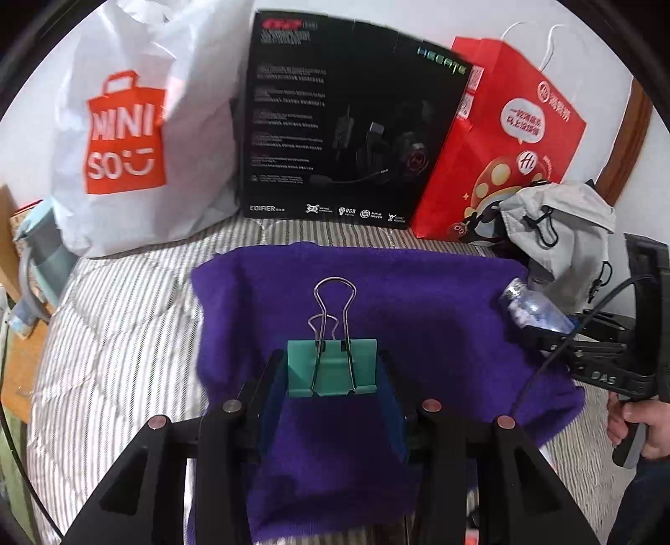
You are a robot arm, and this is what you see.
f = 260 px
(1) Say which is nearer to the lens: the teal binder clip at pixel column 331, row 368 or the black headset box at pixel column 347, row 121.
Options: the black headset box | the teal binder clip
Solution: the teal binder clip
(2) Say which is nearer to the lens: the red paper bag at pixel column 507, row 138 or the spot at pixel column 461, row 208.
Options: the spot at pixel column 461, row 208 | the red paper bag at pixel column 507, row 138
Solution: the red paper bag at pixel column 507, row 138
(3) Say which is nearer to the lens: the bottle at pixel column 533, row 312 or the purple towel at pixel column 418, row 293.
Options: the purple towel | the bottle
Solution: the bottle
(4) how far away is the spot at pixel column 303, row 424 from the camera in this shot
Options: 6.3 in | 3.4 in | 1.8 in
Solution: 6.3 in
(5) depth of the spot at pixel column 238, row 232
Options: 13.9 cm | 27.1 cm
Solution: 27.1 cm
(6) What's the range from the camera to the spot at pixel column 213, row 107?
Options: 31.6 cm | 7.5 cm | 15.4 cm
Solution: 15.4 cm
